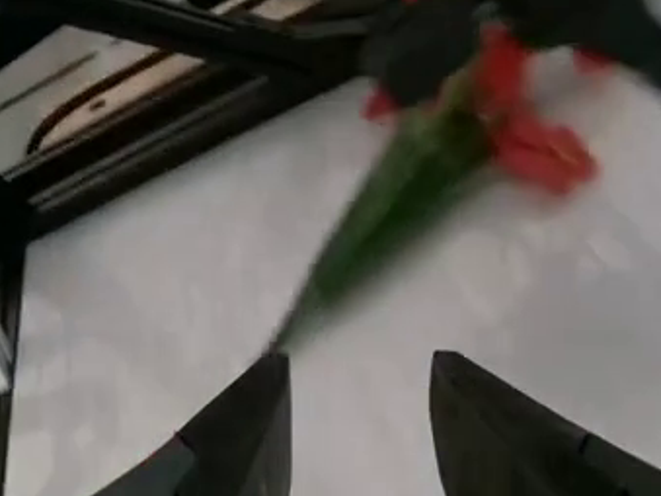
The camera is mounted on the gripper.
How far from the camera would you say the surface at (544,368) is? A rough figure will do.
236mm
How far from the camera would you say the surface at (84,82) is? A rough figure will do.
497mm
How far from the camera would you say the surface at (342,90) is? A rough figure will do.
383mm
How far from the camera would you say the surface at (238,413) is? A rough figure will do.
77mm
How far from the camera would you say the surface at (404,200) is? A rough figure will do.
293mm
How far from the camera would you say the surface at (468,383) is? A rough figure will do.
90mm
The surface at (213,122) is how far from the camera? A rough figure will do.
391mm
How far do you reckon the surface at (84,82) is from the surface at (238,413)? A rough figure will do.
483mm
